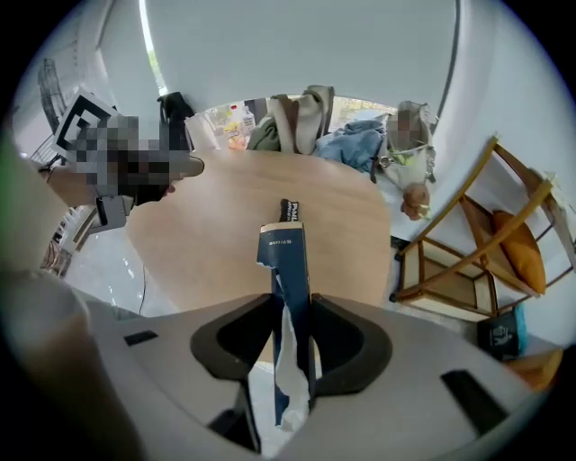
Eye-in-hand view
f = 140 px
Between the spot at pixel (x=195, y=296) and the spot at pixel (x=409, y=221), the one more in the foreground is the spot at pixel (x=195, y=296).
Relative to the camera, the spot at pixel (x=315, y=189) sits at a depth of 11.9 inches.
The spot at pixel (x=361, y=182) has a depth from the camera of 12.2 inches.
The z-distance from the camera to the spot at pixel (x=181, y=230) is 10.2 inches.
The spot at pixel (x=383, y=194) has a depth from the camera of 18.6 inches.
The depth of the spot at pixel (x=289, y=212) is 10.0 inches.
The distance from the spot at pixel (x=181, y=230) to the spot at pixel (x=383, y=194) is 26.1 inches.
